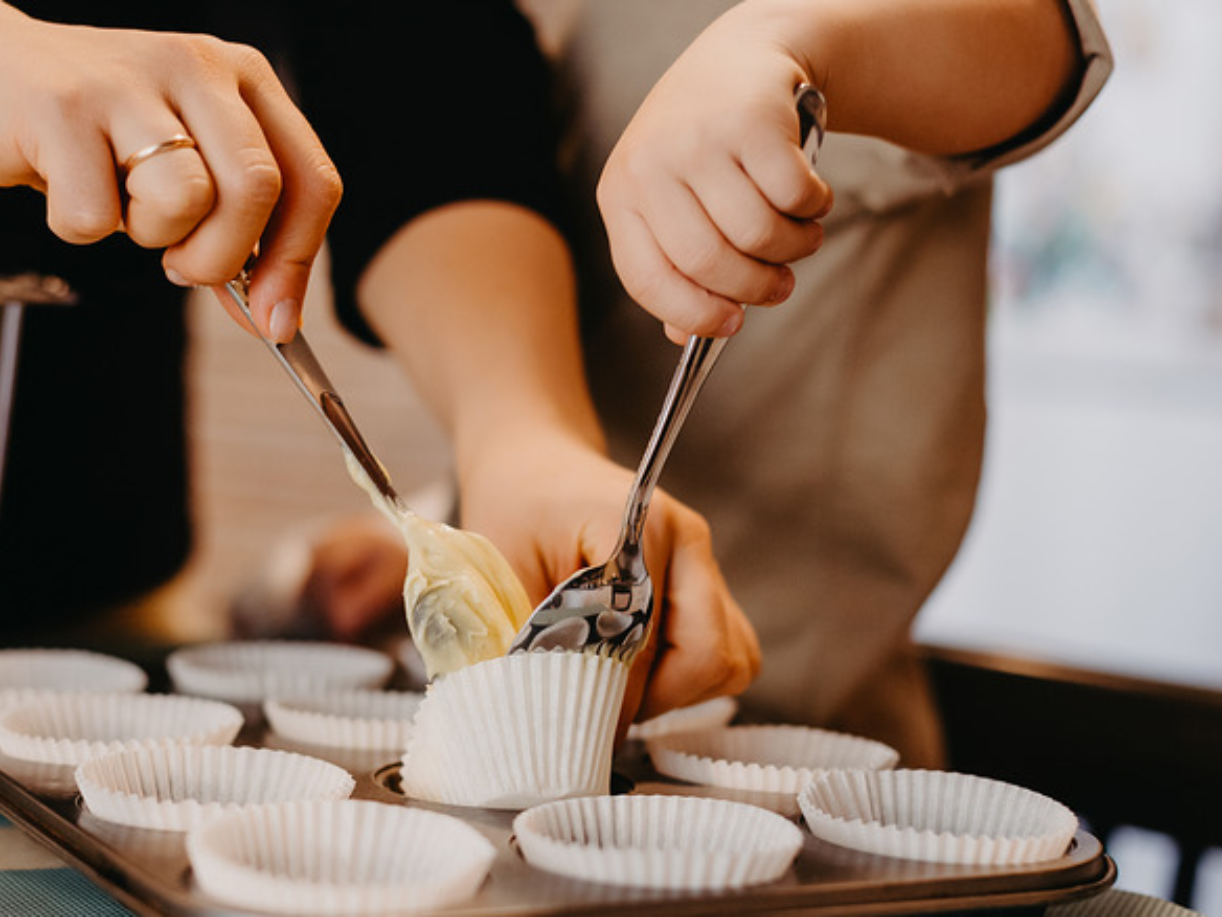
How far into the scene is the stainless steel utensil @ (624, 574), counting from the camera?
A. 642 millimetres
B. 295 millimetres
A
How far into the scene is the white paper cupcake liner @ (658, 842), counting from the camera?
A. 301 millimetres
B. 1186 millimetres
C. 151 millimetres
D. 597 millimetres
D
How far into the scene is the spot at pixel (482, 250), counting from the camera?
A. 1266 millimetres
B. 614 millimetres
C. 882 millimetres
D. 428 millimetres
C
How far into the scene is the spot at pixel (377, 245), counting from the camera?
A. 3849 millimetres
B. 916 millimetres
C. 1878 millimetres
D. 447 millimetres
B
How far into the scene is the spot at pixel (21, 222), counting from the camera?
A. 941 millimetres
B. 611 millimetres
A
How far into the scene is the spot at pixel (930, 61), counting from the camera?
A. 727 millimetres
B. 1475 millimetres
A
